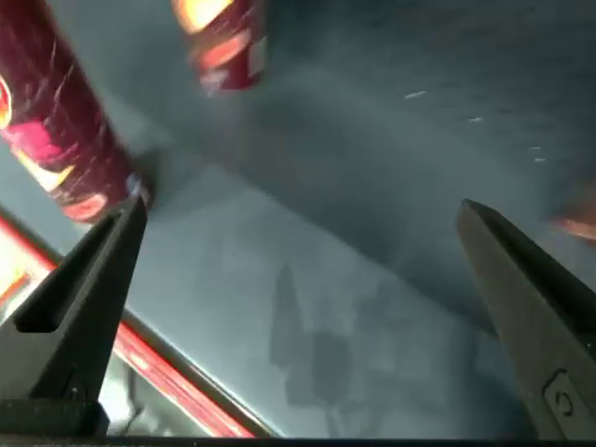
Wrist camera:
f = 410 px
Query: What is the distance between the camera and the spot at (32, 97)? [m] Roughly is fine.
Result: 0.18
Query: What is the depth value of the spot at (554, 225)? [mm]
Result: 338
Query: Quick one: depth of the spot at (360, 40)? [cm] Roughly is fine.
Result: 42
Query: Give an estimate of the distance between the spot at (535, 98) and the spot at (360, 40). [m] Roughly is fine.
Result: 0.17
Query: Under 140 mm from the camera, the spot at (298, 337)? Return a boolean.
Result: false
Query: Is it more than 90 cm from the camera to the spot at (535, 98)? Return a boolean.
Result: false
